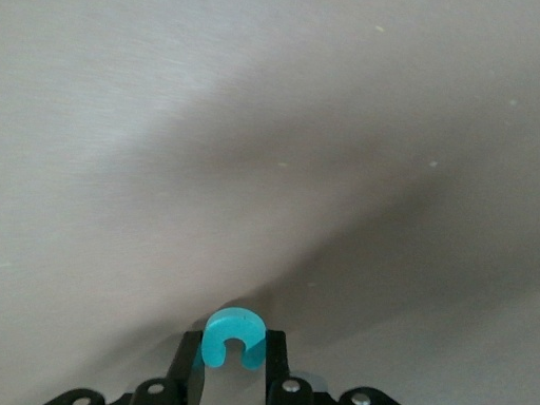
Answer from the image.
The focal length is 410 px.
**Question:** Find which of the spot at (515, 339) and the spot at (107, 120) lies farther from the camera.
**Answer:** the spot at (515, 339)

**Question:** Are the camera and the spot at (416, 159) separated by more than 10 cm? Write 1 for yes and 0 for no.
**Answer:** 1

**Question:** What's the distance to the spot at (162, 251) from the camera position?
**Answer:** 15.8 cm

**Question:** Give the depth of the spot at (333, 10) relative to the camera.
**Answer:** 14.3 cm

**Question:** What's the z-distance of the spot at (346, 246) from the camera?
**Answer:** 16.2 cm

